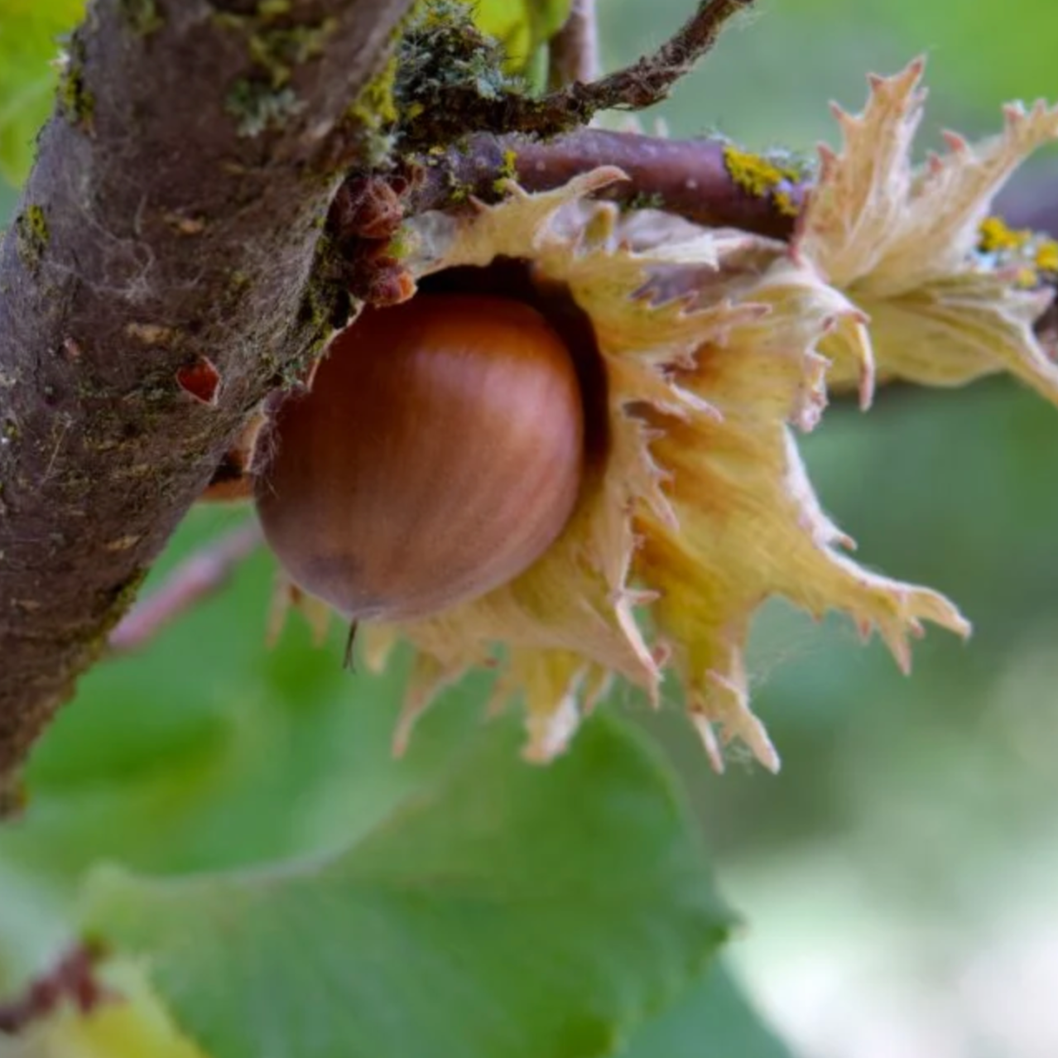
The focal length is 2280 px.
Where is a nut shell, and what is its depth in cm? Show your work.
Position in the image: (426, 456)
Edge pixels: (300, 583), (550, 329)
Size in pixels = √((550 − 300)² + (583 − 329)²) = 356 px
True size ≈ 1.9 cm
Depth = focal length × true size ÷ size in pixels = 2280 × 1.9 ÷ 356 = 12.2 cm
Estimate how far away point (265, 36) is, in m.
0.086
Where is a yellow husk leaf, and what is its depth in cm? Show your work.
Position in the image: (666, 473)
Edge pixels: (653, 697), (682, 223)
Size in pixels = √((682 − 653)² + (697 − 223)²) = 475 px
True size ≈ 2.7 cm
Depth = focal length × true size ÷ size in pixels = 2280 × 2.7 ÷ 475 = 13.0 cm
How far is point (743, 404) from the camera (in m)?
0.125
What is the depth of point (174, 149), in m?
0.090
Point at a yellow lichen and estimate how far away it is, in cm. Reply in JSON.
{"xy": [758, 175], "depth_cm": 12.6}
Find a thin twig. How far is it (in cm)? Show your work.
Position in the image: (583, 151)
Edge pixels: (411, 161), (802, 193)
Size in pixels = √((802 − 411)² + (193 − 161)²) = 392 px
True size ≈ 2.1 cm
Depth = focal length × true size ÷ size in pixels = 2280 × 2.1 ÷ 392 = 12.2 cm
